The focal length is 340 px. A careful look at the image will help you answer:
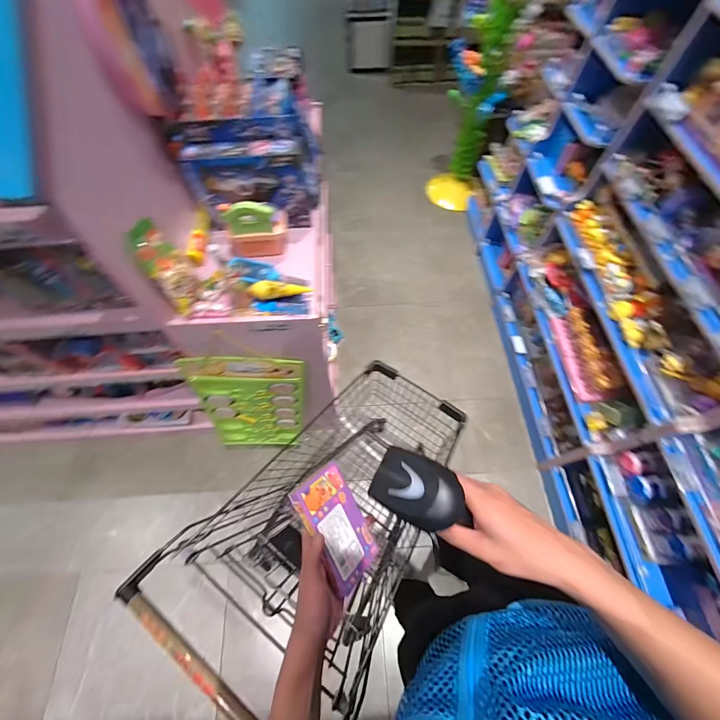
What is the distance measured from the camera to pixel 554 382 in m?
1.508

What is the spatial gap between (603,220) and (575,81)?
0.551 meters

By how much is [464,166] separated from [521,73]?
48.9 centimetres

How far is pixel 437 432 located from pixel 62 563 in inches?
60.26

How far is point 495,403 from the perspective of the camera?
1.553 meters

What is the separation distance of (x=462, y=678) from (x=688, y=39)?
1.445m

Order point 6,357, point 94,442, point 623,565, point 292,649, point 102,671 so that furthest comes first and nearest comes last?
point 94,442
point 102,671
point 623,565
point 6,357
point 292,649

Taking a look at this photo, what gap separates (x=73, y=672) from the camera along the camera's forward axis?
1.188m

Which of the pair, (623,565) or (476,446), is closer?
(623,565)

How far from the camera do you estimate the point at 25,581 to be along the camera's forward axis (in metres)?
1.250

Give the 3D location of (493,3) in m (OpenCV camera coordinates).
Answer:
(0.591, -1.579, 1.485)

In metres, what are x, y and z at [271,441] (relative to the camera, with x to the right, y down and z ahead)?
(-0.357, 0.330, 1.359)

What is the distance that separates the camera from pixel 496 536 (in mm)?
335

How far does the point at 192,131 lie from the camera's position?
730 mm

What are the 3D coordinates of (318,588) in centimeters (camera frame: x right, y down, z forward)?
(-4.7, 26.4, 38.7)

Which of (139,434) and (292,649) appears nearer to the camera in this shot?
(292,649)

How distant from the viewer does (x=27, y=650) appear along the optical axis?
123.3cm

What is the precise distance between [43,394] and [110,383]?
0.368 metres

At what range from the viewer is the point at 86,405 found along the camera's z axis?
4.137ft

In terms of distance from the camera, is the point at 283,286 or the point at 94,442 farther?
the point at 94,442

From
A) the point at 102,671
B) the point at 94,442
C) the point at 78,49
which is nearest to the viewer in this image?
the point at 78,49

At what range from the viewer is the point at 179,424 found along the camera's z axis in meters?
1.497

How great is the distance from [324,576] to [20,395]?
56.89 inches
